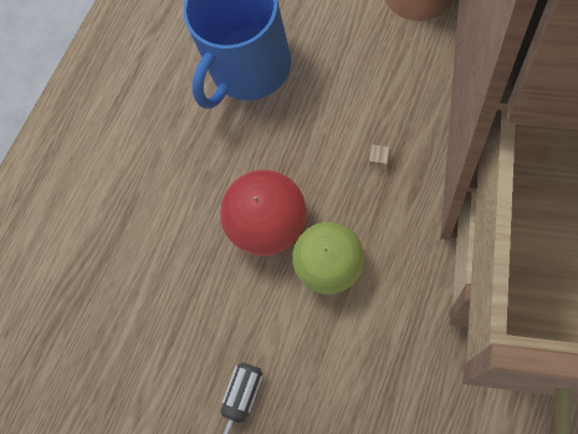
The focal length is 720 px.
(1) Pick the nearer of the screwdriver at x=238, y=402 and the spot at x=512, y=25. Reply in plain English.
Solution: Comparing the screwdriver at x=238, y=402 with the spot at x=512, y=25, the nearer to the camera is the spot at x=512, y=25.
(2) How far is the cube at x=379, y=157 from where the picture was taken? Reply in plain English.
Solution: In camera coordinates, the cube at x=379, y=157 has a depth of 66.0 cm.
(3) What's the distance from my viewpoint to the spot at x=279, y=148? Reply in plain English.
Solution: In camera coordinates, the spot at x=279, y=148 has a depth of 69.2 cm.
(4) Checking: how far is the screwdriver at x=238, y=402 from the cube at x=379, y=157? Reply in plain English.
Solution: distance from the screwdriver at x=238, y=402 to the cube at x=379, y=157 is roughly 24.6 cm
